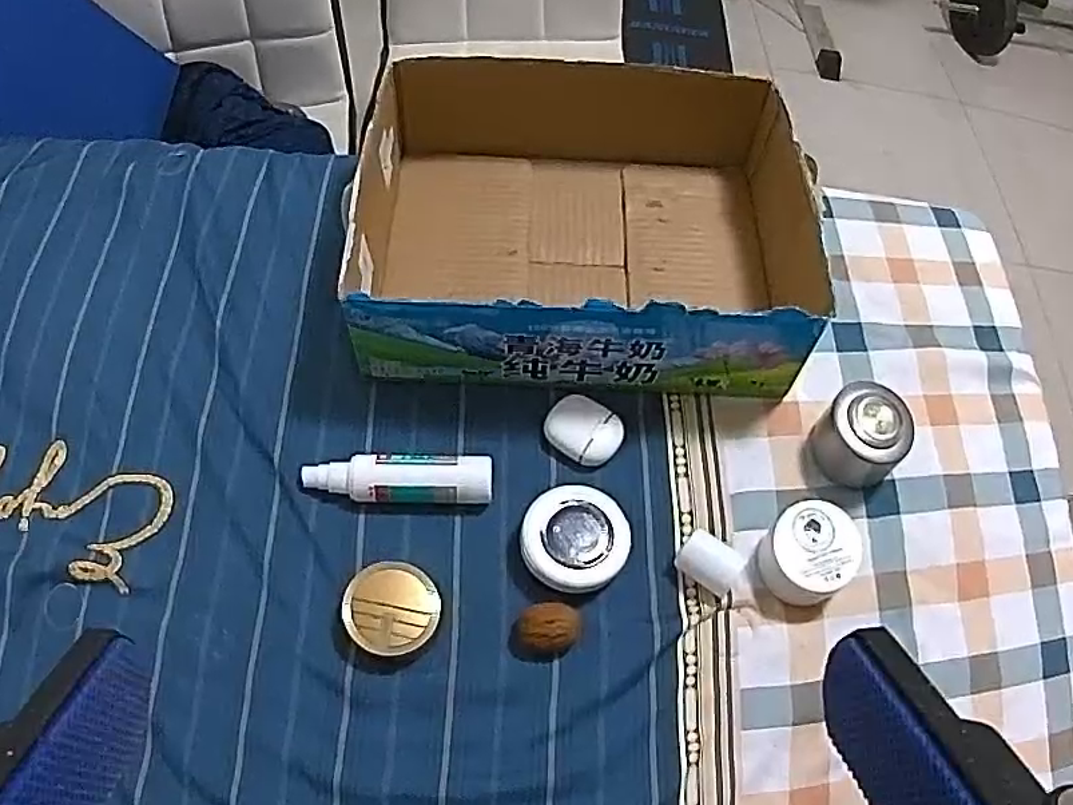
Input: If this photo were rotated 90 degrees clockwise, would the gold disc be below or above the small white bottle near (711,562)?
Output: above
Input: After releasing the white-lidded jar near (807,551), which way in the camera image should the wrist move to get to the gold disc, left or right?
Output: left
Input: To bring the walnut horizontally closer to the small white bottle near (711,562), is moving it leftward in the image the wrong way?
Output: yes
